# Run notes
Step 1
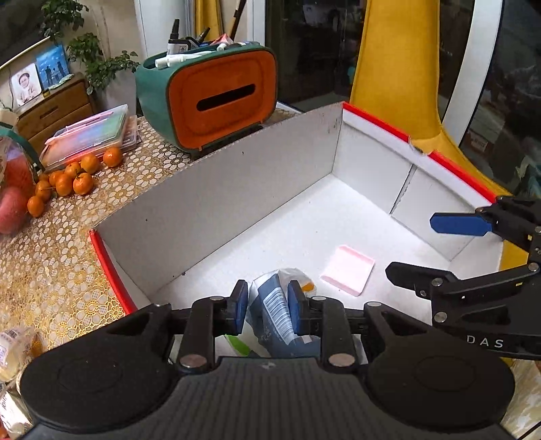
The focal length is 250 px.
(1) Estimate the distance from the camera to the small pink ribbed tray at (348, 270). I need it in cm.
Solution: 23.8
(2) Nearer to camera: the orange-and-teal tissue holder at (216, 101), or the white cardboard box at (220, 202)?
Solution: white cardboard box
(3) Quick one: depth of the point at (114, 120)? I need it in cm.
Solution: 37.0
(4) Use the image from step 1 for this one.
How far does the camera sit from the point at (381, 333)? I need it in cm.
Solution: 7.0
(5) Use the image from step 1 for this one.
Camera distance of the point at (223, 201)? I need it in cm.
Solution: 22.2
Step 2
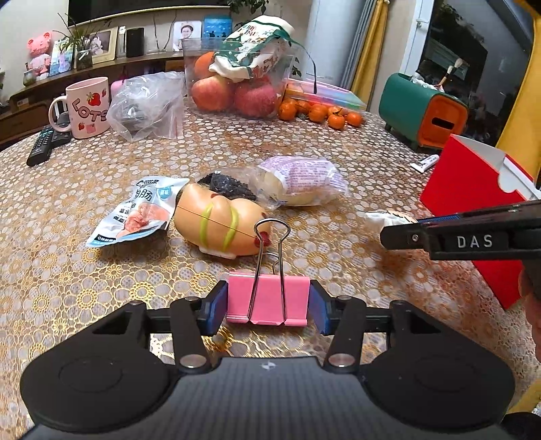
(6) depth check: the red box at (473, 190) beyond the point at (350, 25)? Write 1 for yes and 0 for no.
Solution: 0
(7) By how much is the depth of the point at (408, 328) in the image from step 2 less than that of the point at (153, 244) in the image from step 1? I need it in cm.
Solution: 11.9
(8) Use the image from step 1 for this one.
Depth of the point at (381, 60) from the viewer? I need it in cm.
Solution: 33.1
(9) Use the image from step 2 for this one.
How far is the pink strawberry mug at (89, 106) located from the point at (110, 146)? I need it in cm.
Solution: 8.9
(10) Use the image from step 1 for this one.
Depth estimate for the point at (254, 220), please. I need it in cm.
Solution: 27.5
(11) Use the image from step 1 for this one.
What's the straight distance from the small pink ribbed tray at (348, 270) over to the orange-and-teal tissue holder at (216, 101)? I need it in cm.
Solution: 28.0
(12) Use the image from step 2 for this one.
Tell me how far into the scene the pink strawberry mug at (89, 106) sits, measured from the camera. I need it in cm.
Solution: 30.6
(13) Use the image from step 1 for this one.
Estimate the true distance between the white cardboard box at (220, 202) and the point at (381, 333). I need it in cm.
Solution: 17.7
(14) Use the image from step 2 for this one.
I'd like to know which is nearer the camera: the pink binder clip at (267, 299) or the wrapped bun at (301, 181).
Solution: pink binder clip
